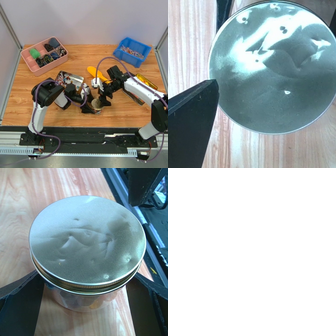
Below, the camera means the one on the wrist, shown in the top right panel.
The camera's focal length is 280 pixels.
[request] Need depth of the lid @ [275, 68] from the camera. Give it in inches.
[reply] 6.5 inches
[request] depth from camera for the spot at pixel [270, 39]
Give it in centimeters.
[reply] 16.1 centimeters
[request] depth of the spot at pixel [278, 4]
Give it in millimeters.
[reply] 157 millimeters
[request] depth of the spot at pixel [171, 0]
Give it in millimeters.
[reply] 264 millimeters
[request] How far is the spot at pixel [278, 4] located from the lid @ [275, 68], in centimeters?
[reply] 3.7 centimeters
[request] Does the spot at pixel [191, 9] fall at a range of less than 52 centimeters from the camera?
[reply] yes
